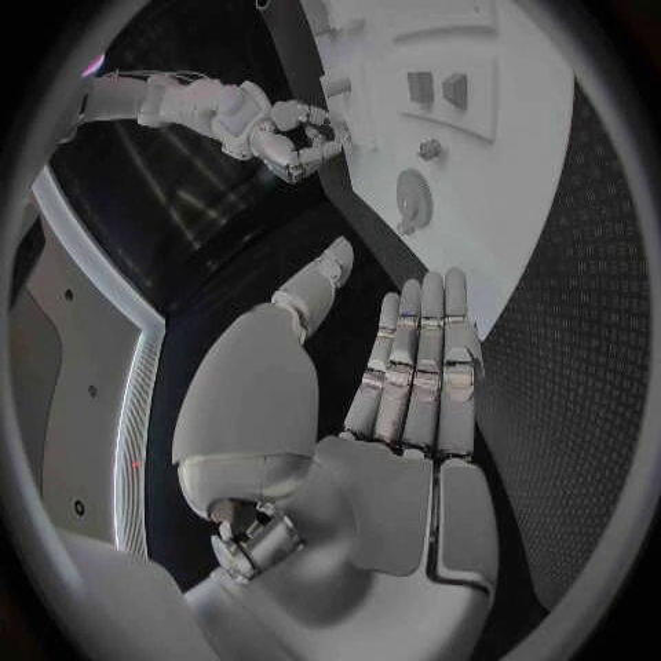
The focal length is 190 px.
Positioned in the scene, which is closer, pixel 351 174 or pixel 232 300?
pixel 351 174

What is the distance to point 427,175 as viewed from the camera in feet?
0.499

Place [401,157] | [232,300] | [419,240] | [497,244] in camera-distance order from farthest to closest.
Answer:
[232,300] > [419,240] > [401,157] > [497,244]

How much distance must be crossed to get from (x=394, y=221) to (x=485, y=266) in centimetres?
17.1

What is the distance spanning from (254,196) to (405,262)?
1.506m

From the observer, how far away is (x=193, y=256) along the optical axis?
53.58 inches

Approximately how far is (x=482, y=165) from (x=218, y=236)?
1783 mm

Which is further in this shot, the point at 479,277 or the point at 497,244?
the point at 479,277

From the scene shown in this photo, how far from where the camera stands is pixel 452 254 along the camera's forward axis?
173 mm

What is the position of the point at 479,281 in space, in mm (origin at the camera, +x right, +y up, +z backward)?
(139, 38, -147)

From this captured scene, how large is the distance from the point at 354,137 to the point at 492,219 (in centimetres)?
24.2

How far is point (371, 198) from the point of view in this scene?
31.9 cm

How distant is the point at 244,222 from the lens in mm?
1423

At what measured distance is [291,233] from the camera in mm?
1504

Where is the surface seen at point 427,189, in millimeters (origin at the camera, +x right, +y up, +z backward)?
(96, 117, -160)

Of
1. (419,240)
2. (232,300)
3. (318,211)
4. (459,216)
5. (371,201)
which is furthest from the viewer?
(318,211)

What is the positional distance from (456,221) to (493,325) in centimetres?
9.2

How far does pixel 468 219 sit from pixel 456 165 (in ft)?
0.127

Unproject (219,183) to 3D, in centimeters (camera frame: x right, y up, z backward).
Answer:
(-87.4, 90.9, -113.0)

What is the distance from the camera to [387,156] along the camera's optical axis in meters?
0.199

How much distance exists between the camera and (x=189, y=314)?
1294 mm

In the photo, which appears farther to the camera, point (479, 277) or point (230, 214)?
point (230, 214)

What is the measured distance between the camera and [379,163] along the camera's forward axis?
22.8cm
